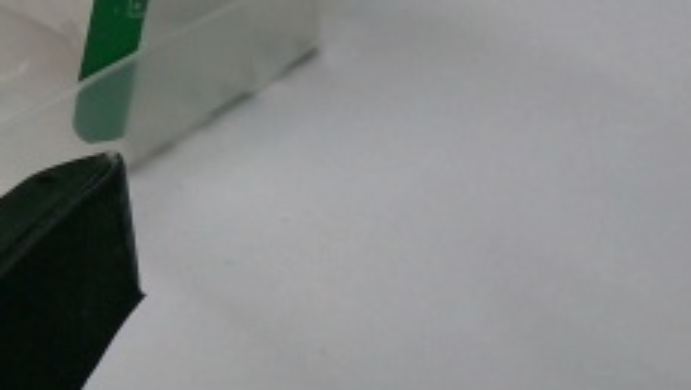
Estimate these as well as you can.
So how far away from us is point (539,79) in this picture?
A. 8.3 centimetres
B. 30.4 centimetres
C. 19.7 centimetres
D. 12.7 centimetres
B
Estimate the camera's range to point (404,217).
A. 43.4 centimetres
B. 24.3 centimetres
B
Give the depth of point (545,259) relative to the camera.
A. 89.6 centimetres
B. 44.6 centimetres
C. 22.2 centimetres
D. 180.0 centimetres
C
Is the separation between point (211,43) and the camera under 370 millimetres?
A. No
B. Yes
B
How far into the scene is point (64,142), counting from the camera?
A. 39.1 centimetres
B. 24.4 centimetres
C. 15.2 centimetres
B
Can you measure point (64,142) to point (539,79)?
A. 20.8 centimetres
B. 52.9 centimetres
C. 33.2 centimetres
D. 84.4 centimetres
A
